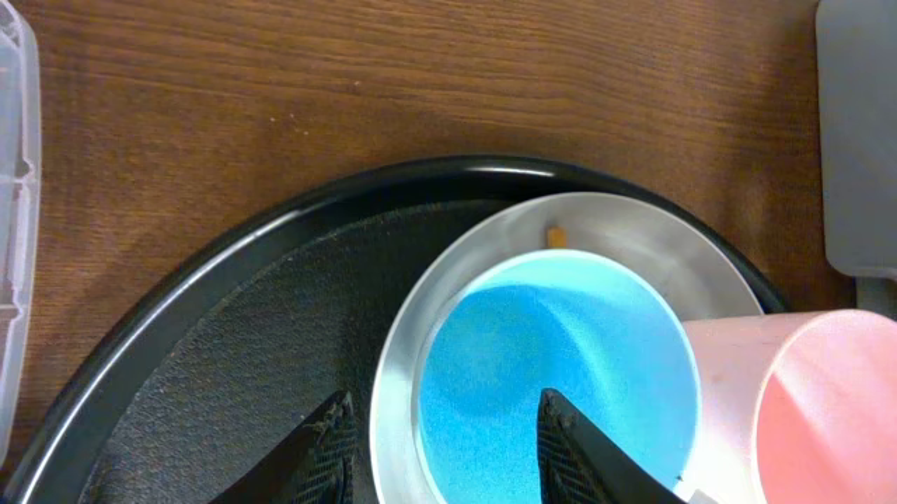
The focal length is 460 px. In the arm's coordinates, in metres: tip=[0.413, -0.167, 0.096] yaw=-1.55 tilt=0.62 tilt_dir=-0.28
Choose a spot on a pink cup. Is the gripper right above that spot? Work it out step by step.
Pink cup: pixel (795, 447)
Spot straight below the gripper: (402, 368)
Offset right in the picture ≈ 0.145 m
Offset up in the picture ≈ -0.028 m
Picture right, in the arm's axes = (cos(yaw), sin(yaw)) = (cos(-1.55), sin(-1.55)) = (0.021, -1.000)
Picture up, in the arm's axes = (-sin(yaw), cos(yaw)) = (1.000, 0.021)
Move = offset right × picture right + offset up × picture up = 0.145 × (0.021, -1.000) + (-0.028) × (1.000, 0.021) = (-0.025, -0.146) m
New position = tip + move = (0.413, -0.167) + (-0.025, -0.146) = (0.388, -0.313) m
Distance to move = √((-0.025)² + (-0.146)²) = 0.148 m
Lined up (within 0.02 m)? 0.148 ≥ 0.02, so no
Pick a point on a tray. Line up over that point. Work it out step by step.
Tray: pixel (254, 335)
Spot straight below the gripper: (402, 368)
Offset right in the picture ≈ -0.058 m
Offset up in the picture ≈ 0.012 m
Picture right, in the arm's axes = (cos(yaw), sin(yaw)) = (cos(-1.55), sin(-1.55)) = (0.021, -1.000)
Picture up, in the arm's axes = (-sin(yaw), cos(yaw)) = (1.000, 0.021)
Move = offset right × picture right + offset up × picture up = -0.058 × (0.021, -1.000) + 0.012 × (1.000, 0.021) = (0.011, 0.058) m
New position = tip + move = (0.413, -0.167) + (0.011, 0.058) = (0.424, -0.109) m
Distance to move = √(0.011² + 0.058²) = 0.059 m
Already lined up (within 0.02 m)? 0.059 ≥ 0.02, so no
